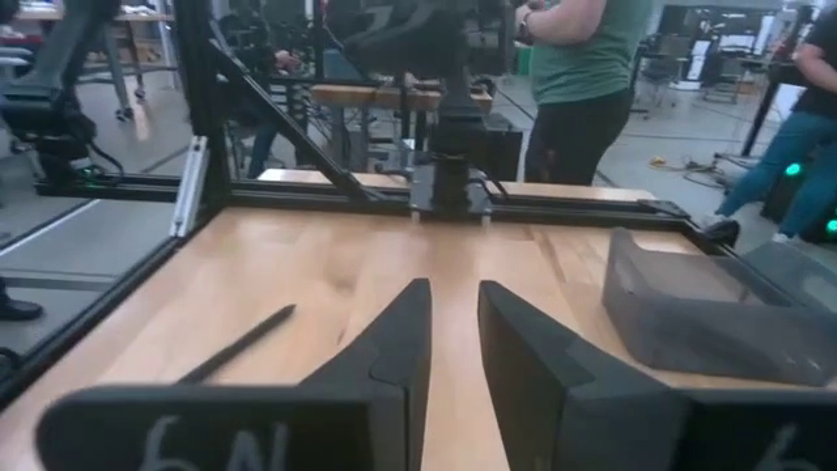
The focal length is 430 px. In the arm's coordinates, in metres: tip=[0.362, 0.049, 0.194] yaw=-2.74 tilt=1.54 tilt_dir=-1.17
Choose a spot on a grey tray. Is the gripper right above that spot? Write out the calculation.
Grey tray: pixel (708, 308)
Where the gripper would land: below the image
Error right in the image: about 0.235 m
Error up in the image: about 0.205 m
Image right, in the arm's axes = (cos(yaw), sin(yaw)) = (cos(-2.74), sin(-2.74)) = (-0.920, -0.391)
Image up, in the arm's axes = (-sin(yaw), cos(yaw)) = (0.391, -0.920)
Move = error right * image right + error up * image up = 0.235 * (-0.920, -0.391) + 0.205 * (0.391, -0.920) = (-0.136, -0.280) m
Goal = tip + move = (0.362, 0.049) + (-0.136, -0.280) = (0.226, -0.231) m
Distance to move = sqrt((-0.136)^2 + (-0.280)^2) = 0.311 m
Lined up (within 0.02 m)? 0.311 >= 0.02, so no
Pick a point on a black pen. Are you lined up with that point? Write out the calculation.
Black pen: pixel (236, 347)
Where the gripper would land: below the image
Error right in the image: about -0.166 m
Error up in the image: about 0.216 m
Image right, in the arm's axes = (cos(yaw), sin(yaw)) = (cos(-2.74), sin(-2.74)) = (-0.920, -0.391)
Image up, in the arm's axes = (-sin(yaw), cos(yaw)) = (0.391, -0.920)
Move = error right * image right + error up * image up = -0.166 * (-0.920, -0.391) + 0.216 * (0.391, -0.920) = (0.237, -0.134) m
Goal = tip + move = (0.362, 0.049) + (0.237, -0.134) = (0.599, -0.085) m
Distance to move = sqrt(0.237^2 + (-0.134)^2) = 0.272 m
Lined up (within 0.02 m)? 0.272 >= 0.02, so no
